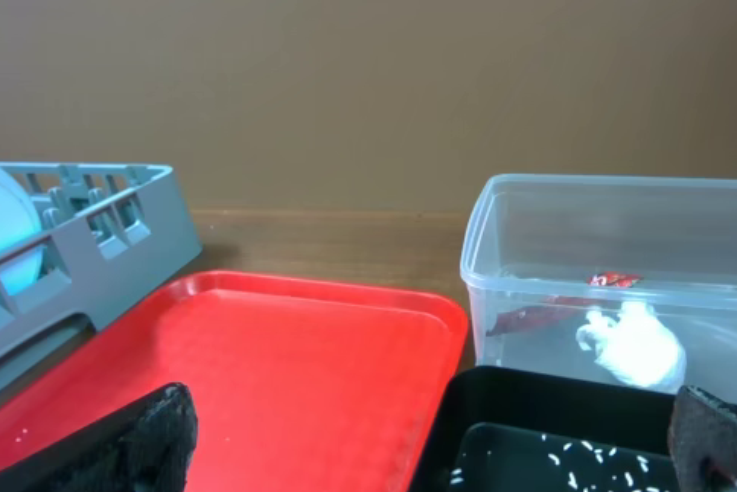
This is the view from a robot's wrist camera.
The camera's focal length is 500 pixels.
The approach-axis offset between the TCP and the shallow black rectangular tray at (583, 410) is 157mm.
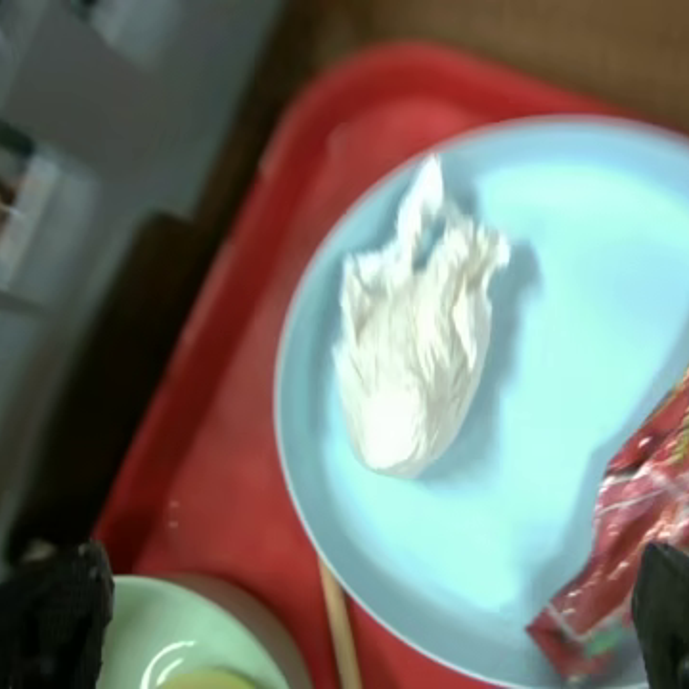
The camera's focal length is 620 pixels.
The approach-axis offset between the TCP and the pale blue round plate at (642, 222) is 136mm.
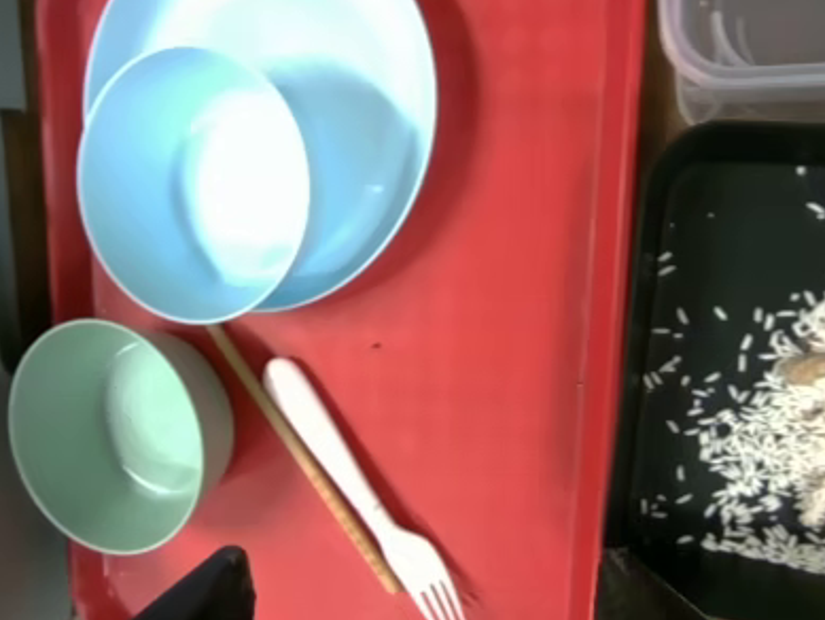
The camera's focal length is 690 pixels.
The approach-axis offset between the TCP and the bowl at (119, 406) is 259mm.
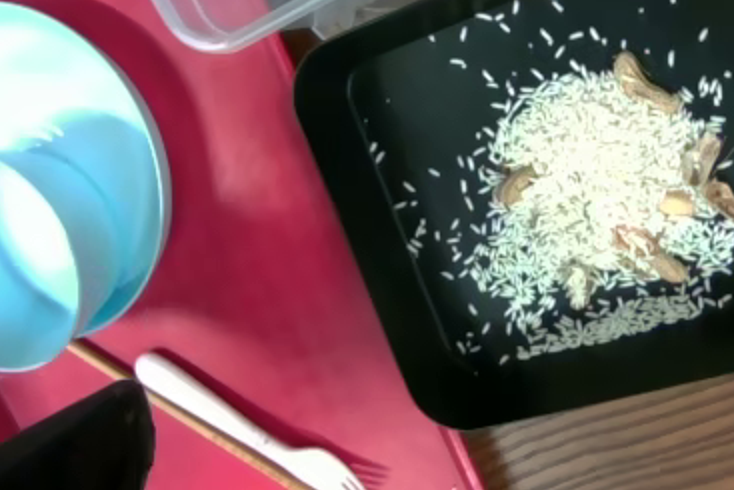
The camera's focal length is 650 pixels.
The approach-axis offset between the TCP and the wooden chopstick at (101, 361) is 223mm.
